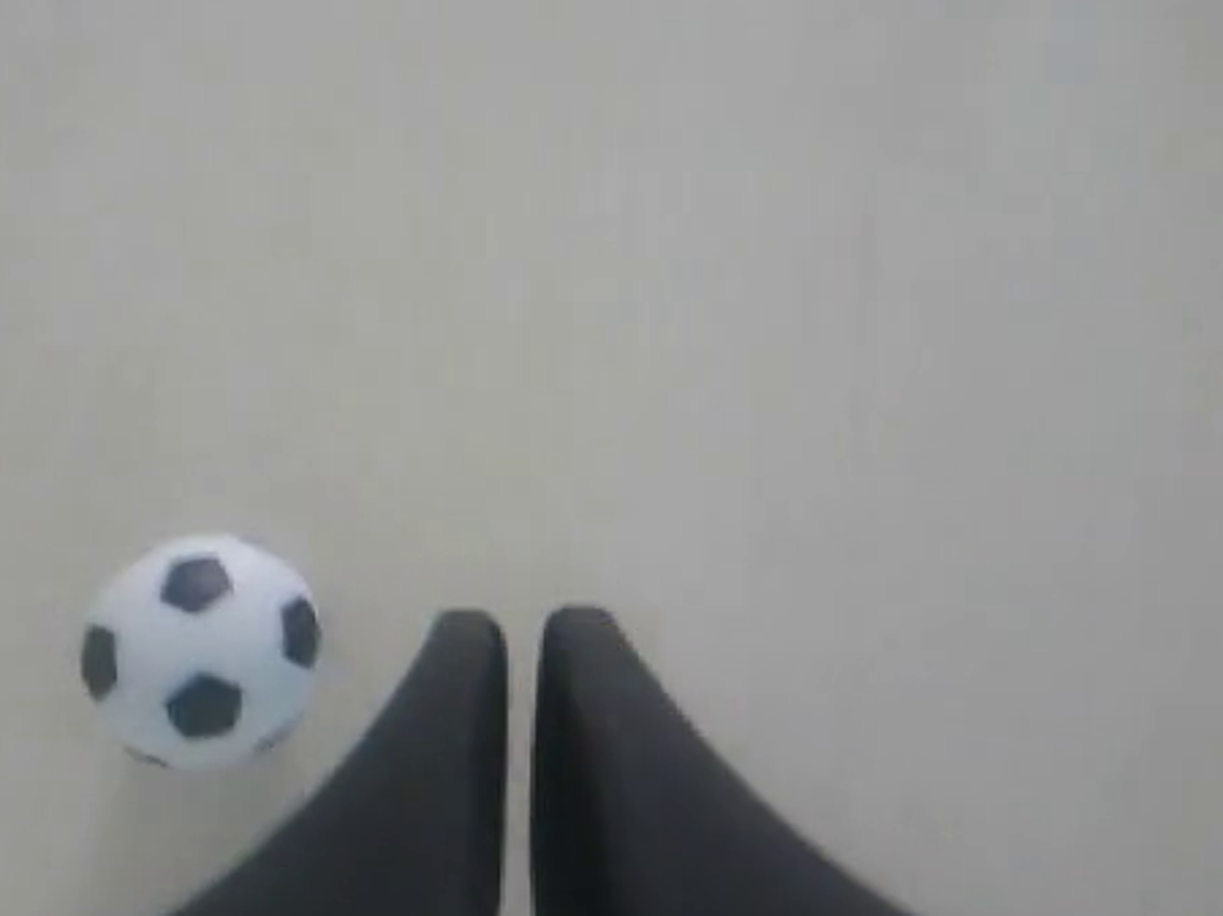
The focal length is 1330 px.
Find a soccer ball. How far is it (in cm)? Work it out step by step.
Pixel: (205, 648)
Opposite edges: (100, 714), (308, 589)
Size in the image = √((308 − 100)² + (714 − 589)²) = 243 px
Actual size ≈ 3.3 cm
Distance from the camera = focal length × actual size / size in the image = 1330 × 3.3 / 243 = 18.1 cm
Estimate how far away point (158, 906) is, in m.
0.218
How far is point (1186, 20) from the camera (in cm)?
22.9
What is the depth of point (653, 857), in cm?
7.6
